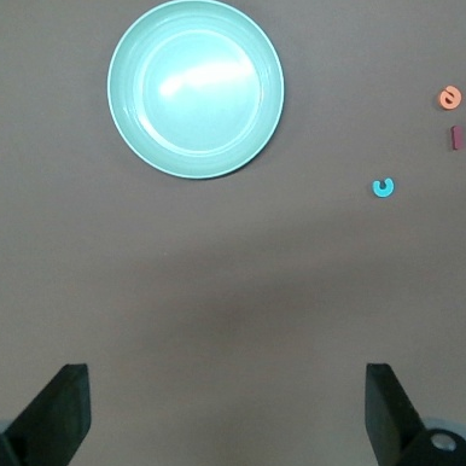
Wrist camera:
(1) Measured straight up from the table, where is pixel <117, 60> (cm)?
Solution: 2.1
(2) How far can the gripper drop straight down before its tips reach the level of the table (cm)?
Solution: 40.6
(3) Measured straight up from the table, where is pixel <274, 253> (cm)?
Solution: 0.0
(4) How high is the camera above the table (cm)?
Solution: 56.1
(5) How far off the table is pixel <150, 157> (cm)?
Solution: 2.0
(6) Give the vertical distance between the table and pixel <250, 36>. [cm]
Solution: 1.6
